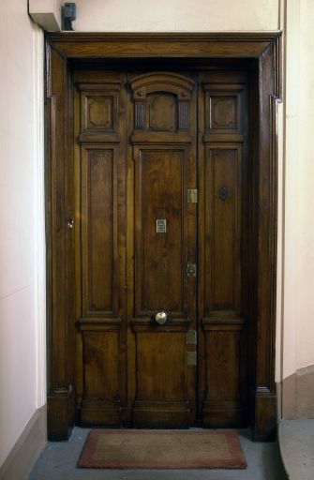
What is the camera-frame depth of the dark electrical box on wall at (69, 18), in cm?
353.1
